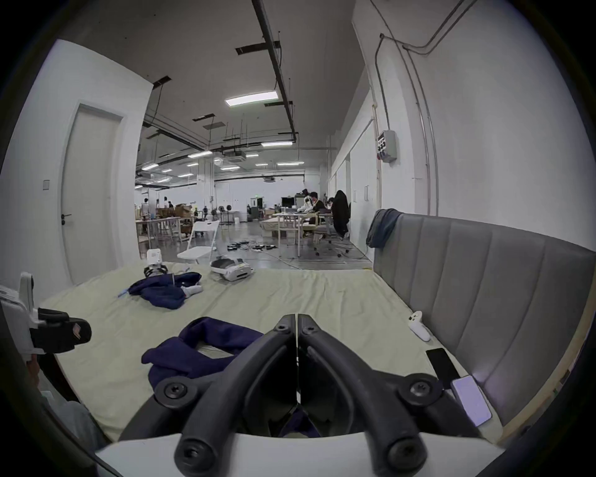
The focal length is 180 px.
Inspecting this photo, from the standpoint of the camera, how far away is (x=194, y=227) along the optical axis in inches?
77.97

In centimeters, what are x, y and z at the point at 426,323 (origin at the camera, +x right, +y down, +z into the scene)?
(44.8, 29.3, 46.7)

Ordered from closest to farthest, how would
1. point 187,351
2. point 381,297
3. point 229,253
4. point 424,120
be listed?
point 187,351 → point 381,297 → point 424,120 → point 229,253

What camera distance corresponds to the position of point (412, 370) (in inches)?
12.10

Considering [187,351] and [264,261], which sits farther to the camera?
[264,261]

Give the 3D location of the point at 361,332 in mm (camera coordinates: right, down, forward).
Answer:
(204, 299, 495)

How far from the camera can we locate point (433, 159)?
1.375 m

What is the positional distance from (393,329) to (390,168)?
2090 millimetres

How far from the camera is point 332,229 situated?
126.95 inches

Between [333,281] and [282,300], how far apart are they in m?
0.334

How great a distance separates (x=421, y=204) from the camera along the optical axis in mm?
1479

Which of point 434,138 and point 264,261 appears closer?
point 434,138

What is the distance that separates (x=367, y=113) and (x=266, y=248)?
3.296m

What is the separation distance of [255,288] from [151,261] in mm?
686

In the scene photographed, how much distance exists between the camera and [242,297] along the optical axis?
726 millimetres

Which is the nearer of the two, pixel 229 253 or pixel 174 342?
pixel 174 342

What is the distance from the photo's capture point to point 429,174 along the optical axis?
1.411m

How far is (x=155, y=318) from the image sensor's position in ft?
1.582

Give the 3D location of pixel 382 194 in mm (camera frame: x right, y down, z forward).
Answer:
(1209, -646, 2296)

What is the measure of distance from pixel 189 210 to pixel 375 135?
5244mm

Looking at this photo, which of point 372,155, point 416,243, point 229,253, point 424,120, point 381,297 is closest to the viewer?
point 416,243

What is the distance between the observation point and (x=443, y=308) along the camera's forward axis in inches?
15.45

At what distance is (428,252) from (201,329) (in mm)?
765
